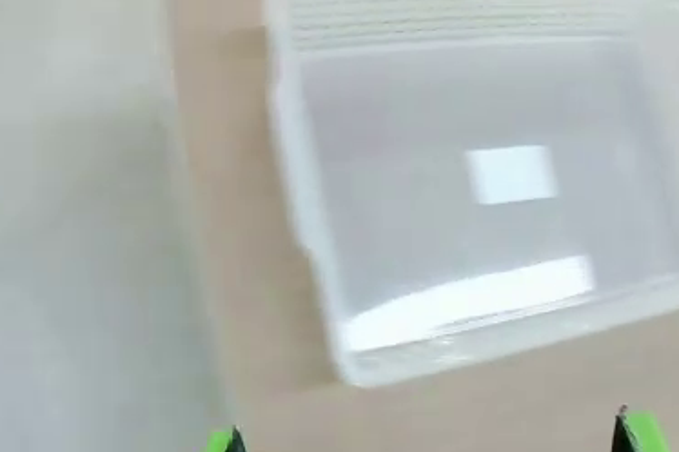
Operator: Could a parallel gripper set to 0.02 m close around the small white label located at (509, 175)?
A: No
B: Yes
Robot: A
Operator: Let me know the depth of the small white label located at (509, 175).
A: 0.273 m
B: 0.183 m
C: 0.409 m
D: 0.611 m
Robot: C
